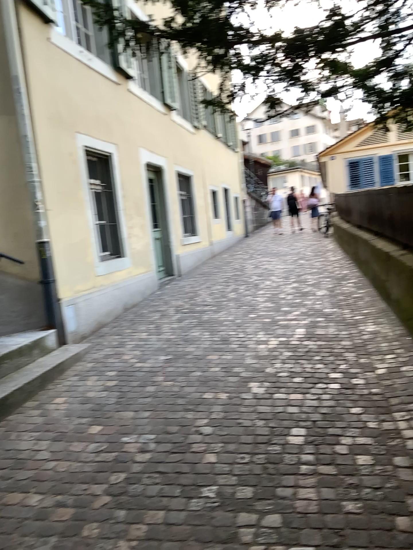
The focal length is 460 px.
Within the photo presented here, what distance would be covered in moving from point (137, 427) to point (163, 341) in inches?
70.4

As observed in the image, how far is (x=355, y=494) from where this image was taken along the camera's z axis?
87.7 inches

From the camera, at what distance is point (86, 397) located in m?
3.56

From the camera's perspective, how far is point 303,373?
3.70m

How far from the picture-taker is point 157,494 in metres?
2.34

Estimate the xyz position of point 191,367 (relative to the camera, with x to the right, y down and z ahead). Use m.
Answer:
(-0.14, 0.82, 4.03)

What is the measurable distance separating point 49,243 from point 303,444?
325 centimetres

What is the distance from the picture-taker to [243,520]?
2.11 m

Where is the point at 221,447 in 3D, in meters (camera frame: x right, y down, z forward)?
(0.08, 1.03, 2.74)

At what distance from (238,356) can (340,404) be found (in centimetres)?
124

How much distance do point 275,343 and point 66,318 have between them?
2.19 metres

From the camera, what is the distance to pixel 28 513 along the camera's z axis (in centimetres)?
227

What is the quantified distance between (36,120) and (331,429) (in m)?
4.06

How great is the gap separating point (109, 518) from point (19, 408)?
1.57 meters

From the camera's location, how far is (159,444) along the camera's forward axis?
2.81 meters

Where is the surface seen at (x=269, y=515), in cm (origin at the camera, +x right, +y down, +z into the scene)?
(28, 112, 212)

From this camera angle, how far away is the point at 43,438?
118 inches

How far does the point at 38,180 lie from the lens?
4.61m
